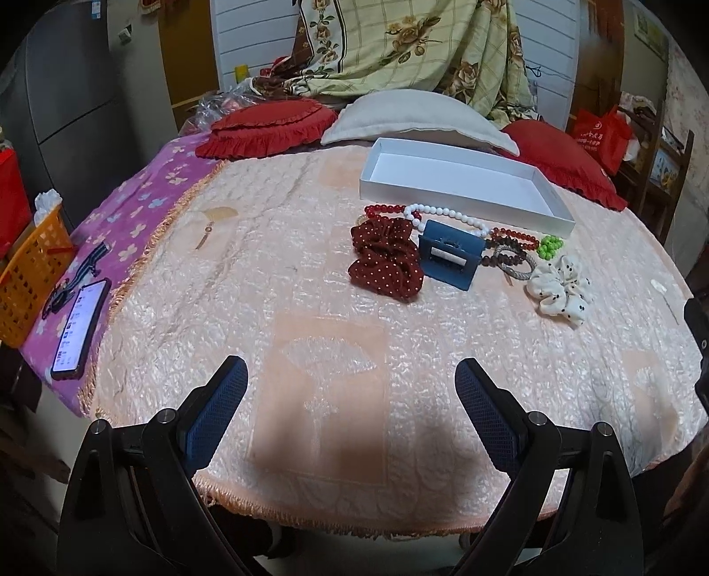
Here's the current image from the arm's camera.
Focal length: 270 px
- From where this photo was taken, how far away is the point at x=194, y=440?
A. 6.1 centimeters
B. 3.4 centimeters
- A
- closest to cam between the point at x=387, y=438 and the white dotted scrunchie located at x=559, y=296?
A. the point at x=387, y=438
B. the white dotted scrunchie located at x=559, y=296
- A
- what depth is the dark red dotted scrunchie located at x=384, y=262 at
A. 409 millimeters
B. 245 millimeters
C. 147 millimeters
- B
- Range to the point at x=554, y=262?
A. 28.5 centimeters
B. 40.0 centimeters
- A
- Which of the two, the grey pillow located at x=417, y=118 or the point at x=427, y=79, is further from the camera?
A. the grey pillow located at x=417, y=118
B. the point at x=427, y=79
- B
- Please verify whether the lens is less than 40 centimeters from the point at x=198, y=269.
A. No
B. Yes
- B
